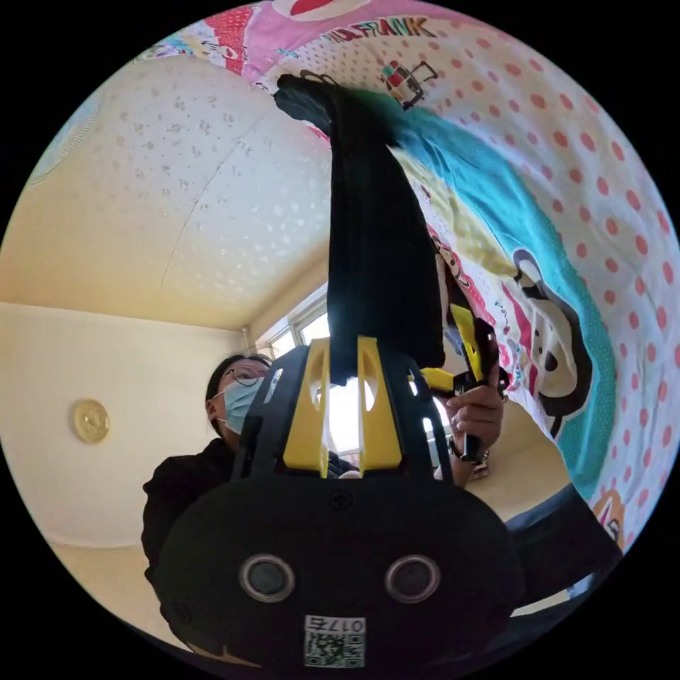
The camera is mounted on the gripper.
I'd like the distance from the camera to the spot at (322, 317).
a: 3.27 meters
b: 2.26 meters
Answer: b: 2.26 meters
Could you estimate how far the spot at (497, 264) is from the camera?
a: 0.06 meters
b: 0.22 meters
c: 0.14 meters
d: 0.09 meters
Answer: b: 0.22 meters
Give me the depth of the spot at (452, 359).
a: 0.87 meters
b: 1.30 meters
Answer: b: 1.30 meters
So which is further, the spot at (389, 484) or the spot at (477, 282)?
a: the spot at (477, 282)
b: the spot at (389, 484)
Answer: a: the spot at (477, 282)
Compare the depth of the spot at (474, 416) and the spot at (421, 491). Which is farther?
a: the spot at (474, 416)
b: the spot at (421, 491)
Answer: a: the spot at (474, 416)
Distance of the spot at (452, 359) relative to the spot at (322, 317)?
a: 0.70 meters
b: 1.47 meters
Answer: b: 1.47 meters
